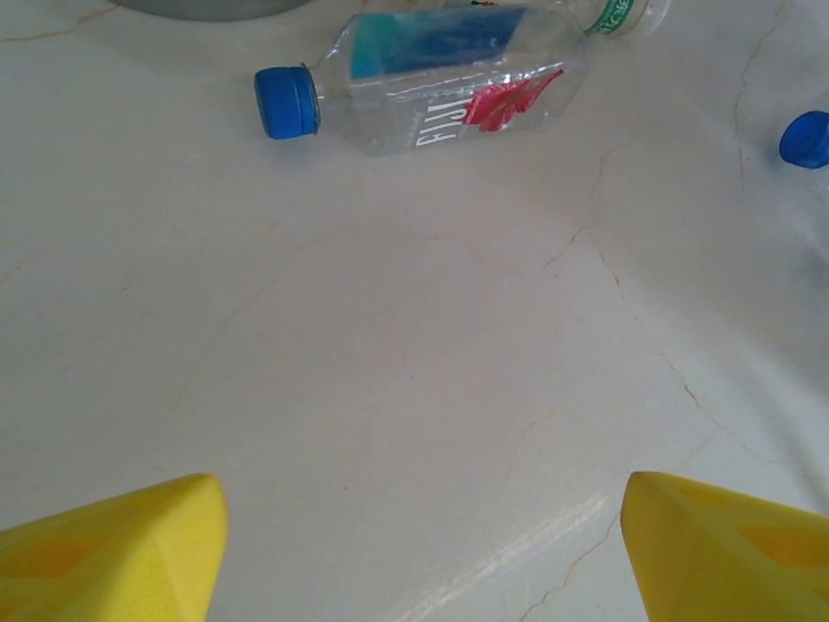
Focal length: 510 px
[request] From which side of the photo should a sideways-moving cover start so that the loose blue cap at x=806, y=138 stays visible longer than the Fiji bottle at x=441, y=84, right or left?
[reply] Left.
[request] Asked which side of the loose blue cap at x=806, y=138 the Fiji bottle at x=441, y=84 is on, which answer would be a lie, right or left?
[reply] Right.
